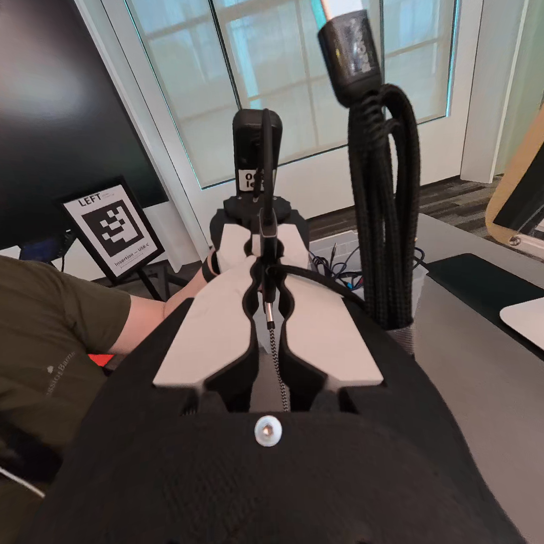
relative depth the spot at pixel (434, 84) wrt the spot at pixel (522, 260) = 204 cm.
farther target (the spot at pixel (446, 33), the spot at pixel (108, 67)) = The spot at pixel (446, 33).
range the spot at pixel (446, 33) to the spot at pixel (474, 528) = 374 cm.
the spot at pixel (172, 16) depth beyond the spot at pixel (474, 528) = 203 cm.
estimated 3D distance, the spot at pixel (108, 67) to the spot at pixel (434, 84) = 317 cm.
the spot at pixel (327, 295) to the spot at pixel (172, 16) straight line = 319 cm.
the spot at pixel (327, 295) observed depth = 10 cm.
